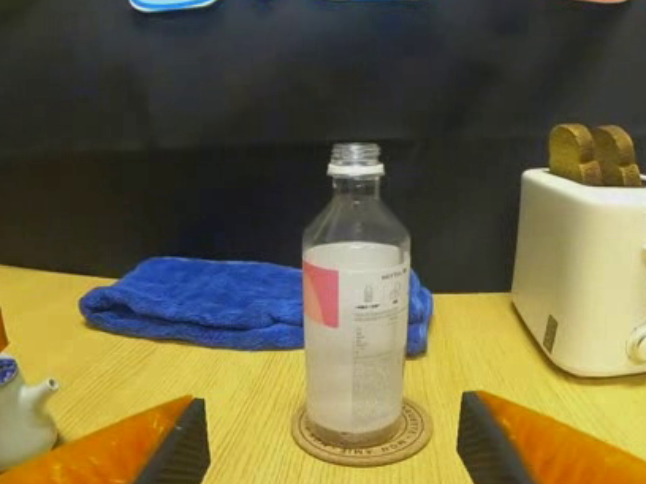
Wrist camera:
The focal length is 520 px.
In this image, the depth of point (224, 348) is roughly 16 inches.
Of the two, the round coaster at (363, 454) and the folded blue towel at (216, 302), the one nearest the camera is the round coaster.
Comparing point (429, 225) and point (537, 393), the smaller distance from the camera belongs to point (537, 393).
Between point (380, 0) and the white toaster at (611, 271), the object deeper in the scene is point (380, 0).
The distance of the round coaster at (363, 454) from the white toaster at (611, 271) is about 8 inches.
